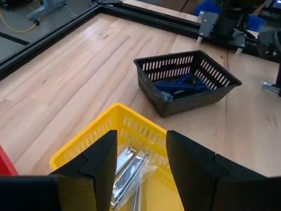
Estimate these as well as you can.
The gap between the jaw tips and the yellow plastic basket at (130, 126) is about 0.138 m.
